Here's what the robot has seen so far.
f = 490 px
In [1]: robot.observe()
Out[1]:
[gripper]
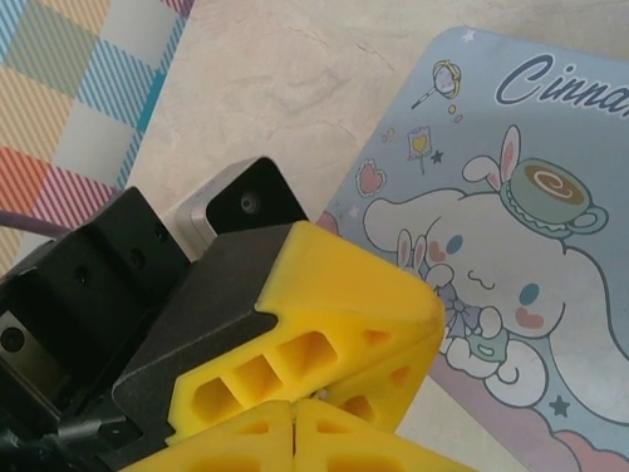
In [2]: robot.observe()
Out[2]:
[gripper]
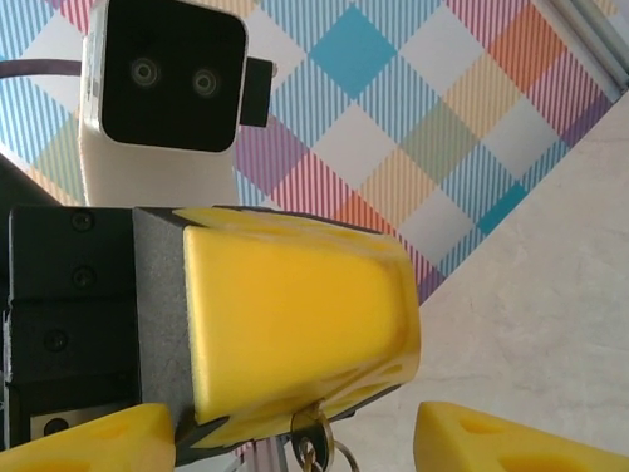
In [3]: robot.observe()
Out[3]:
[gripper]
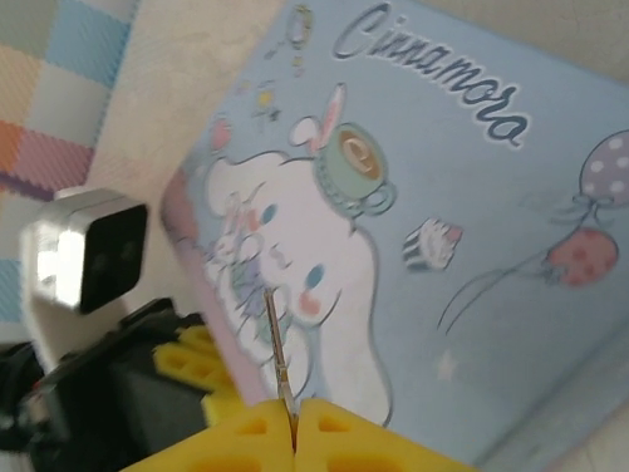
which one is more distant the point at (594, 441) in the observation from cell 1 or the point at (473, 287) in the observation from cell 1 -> The point at (473, 287) in the observation from cell 1.
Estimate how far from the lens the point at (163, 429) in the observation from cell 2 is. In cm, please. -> Around 8.5 cm.
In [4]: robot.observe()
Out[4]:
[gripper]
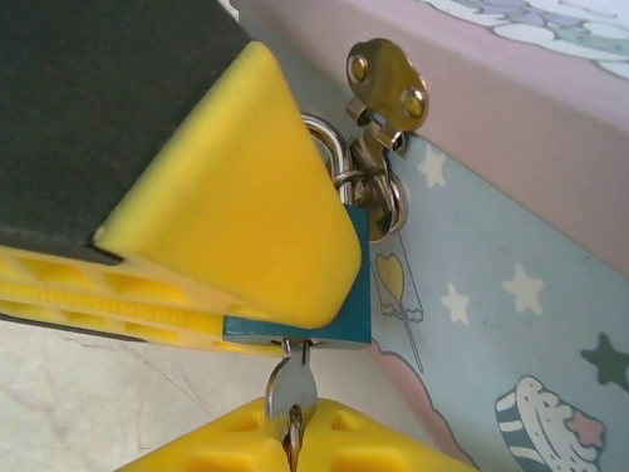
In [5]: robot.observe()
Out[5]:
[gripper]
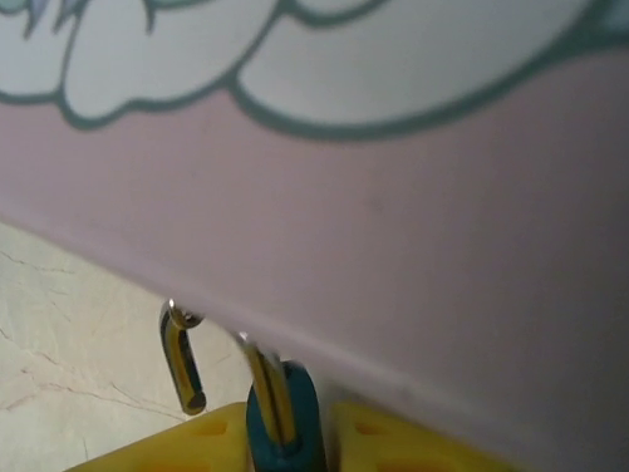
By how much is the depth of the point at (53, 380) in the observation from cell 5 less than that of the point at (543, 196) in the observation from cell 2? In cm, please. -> 51.3 cm.
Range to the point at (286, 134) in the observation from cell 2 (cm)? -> Around 67.6 cm.
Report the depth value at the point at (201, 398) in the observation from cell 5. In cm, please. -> Around 10.2 cm.
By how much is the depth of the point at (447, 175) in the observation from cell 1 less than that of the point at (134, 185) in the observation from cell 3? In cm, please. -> 28.1 cm.
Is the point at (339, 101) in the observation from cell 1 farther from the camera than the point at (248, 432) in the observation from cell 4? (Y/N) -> Y.
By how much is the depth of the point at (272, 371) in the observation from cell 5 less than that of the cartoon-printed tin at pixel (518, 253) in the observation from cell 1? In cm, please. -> 11.5 cm.
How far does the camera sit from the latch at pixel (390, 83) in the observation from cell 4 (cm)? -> Around 8.8 cm.
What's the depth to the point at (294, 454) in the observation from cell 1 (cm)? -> Around 6.9 cm.
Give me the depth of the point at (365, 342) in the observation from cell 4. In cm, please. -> Around 8.1 cm.
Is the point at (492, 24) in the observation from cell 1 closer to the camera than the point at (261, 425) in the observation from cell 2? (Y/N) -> N.
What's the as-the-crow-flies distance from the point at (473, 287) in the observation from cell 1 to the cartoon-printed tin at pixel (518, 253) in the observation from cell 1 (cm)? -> Around 2.0 cm.
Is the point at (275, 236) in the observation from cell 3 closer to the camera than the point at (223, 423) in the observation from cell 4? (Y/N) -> N.
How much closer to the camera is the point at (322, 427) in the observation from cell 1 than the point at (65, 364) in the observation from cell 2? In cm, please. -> 4.0 cm.
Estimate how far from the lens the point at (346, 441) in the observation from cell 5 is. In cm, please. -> Around 7.4 cm.
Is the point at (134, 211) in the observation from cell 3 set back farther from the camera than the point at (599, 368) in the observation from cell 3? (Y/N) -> Y.
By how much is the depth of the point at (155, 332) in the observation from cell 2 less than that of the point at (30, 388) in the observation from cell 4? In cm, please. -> 7.7 cm.
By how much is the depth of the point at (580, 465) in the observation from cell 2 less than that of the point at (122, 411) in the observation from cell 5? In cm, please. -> 5.6 cm.
